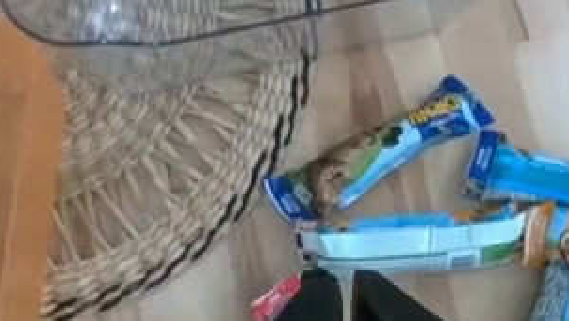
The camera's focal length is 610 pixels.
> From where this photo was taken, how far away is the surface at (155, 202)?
about 13.6 in
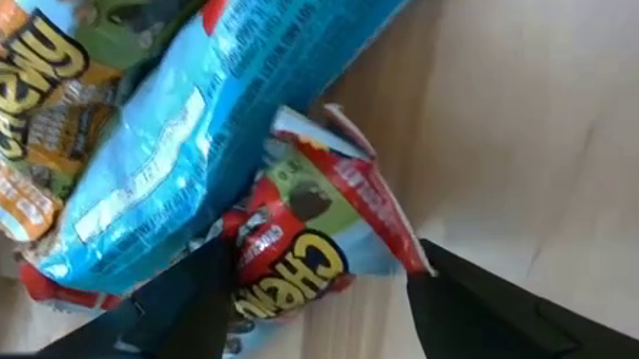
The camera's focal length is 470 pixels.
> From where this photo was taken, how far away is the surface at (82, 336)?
about 2.3 in
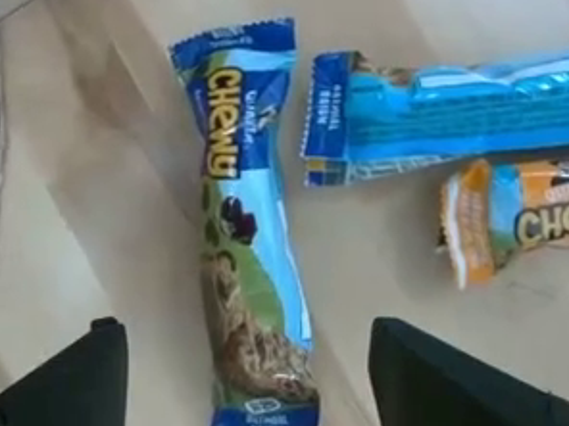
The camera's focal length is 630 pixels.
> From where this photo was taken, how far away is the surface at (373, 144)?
about 7.5 in
